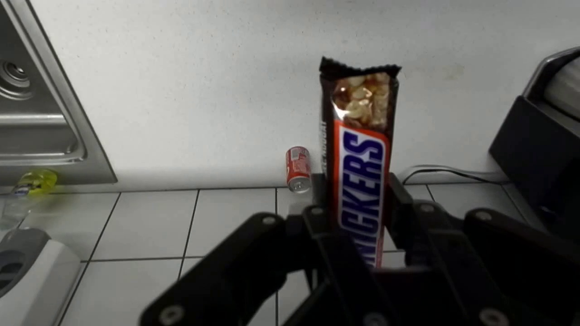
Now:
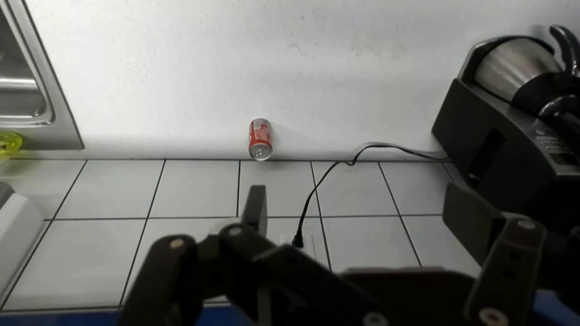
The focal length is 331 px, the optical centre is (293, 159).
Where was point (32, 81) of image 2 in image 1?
[62, 117]
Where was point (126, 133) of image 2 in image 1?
[159, 166]
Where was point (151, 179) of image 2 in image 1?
[185, 213]
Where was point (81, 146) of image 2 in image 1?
[114, 180]
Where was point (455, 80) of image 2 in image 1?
[519, 98]
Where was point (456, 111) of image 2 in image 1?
[521, 132]
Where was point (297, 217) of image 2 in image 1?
hidden
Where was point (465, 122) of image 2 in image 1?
[534, 146]
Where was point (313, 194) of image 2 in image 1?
hidden
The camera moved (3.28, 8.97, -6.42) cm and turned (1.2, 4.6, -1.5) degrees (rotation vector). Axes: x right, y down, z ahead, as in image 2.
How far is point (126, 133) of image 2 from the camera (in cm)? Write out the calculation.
In image 1: (159, 166)
Lens distortion: small
Corrected for the turn = (159, 166) rotated by (-1.2, -4.6, 1.5) degrees = (127, 169)
Parallax in y = 169 - 133 = 36 px
Pixels from centre = 169 - 159 = 10 px
Depth = (focal length * move down - pixels from centre * move ahead) / parallax = (331 * 8.97 - 10 * (-6.42)) / 36 = (2969.07 - (-64.2)) / 36 = 3033.27 / 36 = 84.3 cm
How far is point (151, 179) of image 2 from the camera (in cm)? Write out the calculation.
In image 1: (185, 213)
Lens distortion: small
Corrected for the turn = (185, 213) rotated by (-1.2, -4.6, 1.5) degrees = (153, 219)
Parallax in y = 219 - 179 = 40 px
Pixels from centre = 219 - 159 = 60 px
Depth = (focal length * move down - pixels from centre * move ahead) / parallax = (331 * 8.97 - 60 * (-6.42)) / 40 = (2969.07 - (-385.2)) / 40 = 3354.27 / 40 = 83.9 cm
